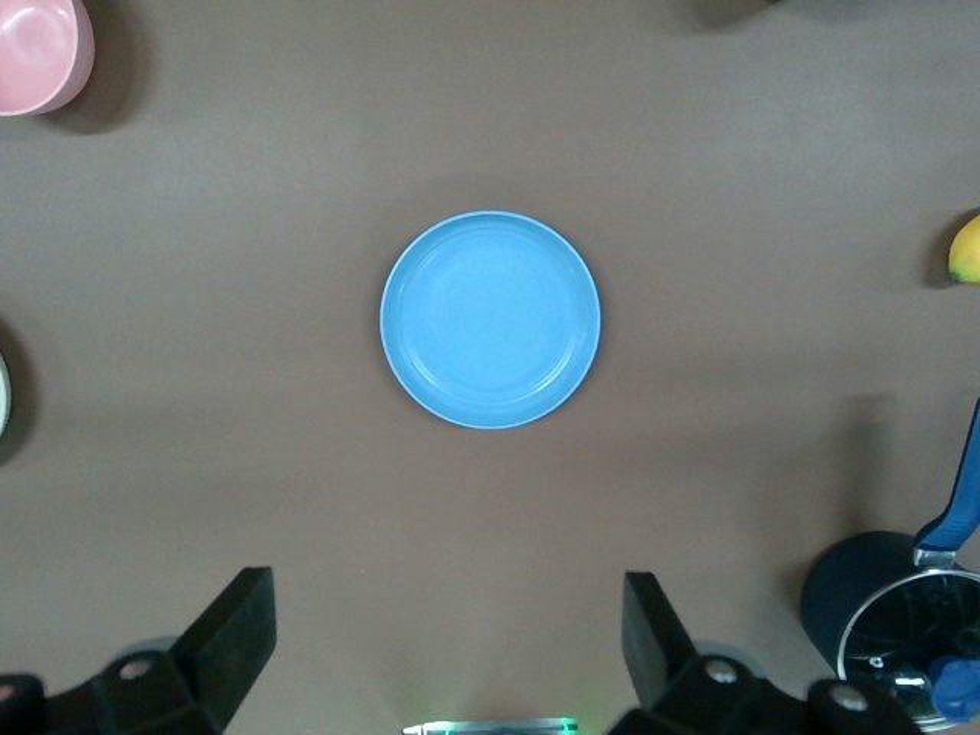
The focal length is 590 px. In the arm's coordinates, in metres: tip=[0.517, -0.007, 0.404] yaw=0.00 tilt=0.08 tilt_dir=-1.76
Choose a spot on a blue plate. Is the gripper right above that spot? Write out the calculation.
Blue plate: at (490, 320)
Going straight down, the gripper lands at: (484, 349)
Error right in the image ≈ 0.006 m
Error up in the image ≈ 0.027 m
Image right, in the arm's axes = (cos(yaw), sin(yaw)) = (cos(0.00), sin(0.00)) = (1.000, 0.000)
Image up, in the arm's axes = (-sin(yaw), cos(yaw)) = (0.000, 1.000)
Move = error right × image right + error up × image up = 0.006 × (1.000, 0.000) + 0.027 × (0.000, 1.000) = (0.006, 0.027) m
New position = tip + move = (0.517, -0.007) + (0.006, 0.027) = (0.523, 0.020) m
Distance to move = √(0.006² + 0.027²) = 0.028 m
Lined up (within 0.02 m)? 0.028 ≥ 0.02, so no
